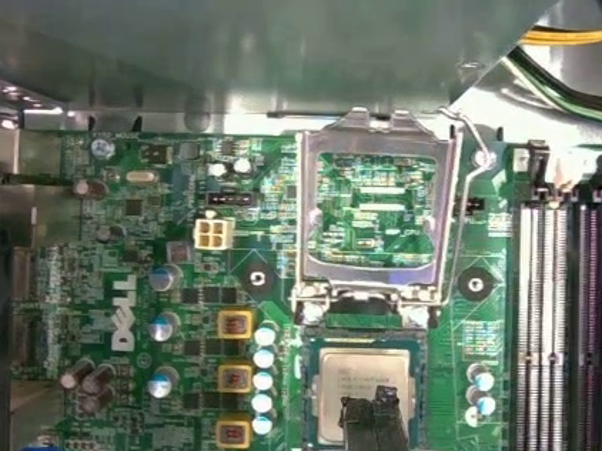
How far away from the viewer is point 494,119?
0.199m

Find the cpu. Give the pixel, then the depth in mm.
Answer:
(361,377), 190 mm

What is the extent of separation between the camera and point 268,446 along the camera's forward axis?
0.198 metres

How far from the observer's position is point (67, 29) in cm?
11.2

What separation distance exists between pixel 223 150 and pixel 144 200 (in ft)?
0.107

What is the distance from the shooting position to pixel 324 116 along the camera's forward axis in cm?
19.8

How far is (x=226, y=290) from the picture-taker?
0.648 ft

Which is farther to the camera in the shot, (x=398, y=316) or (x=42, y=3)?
(x=398, y=316)

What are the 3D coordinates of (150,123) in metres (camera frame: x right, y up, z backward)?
(-0.054, 0.037, -0.206)

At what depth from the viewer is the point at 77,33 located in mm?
114

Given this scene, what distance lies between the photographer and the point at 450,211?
18.4cm

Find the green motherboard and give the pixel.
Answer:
(140, 280)

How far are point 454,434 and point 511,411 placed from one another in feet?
0.069

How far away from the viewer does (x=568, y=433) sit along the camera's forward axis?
18.8 centimetres

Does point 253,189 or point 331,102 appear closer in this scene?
point 331,102

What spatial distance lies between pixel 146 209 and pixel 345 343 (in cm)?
8.3

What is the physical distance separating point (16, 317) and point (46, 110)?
73 millimetres

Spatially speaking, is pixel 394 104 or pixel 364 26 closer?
pixel 364 26

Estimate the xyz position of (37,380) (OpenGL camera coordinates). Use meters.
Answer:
(-0.090, -0.053, -0.202)
